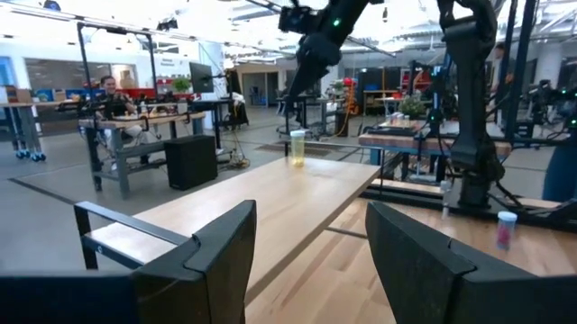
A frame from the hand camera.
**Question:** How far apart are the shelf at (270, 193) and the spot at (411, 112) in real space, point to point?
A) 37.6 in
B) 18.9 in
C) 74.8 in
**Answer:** C)

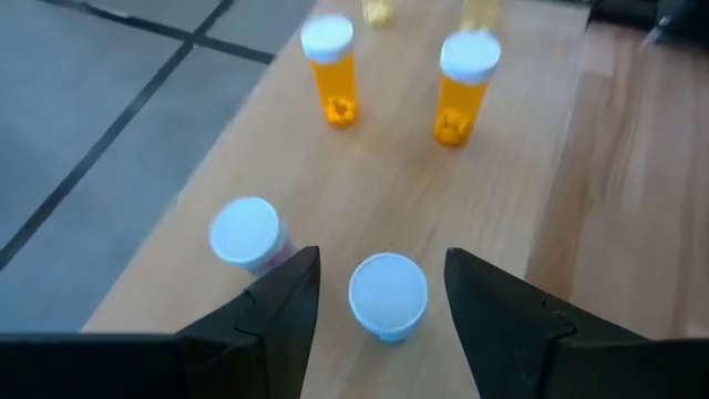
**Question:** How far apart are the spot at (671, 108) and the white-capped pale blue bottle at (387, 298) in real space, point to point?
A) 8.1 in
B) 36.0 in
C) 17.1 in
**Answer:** C)

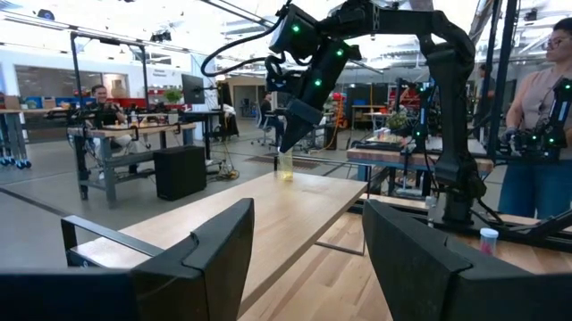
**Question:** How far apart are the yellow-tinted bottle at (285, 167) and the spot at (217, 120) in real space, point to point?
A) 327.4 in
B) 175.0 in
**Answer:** B)

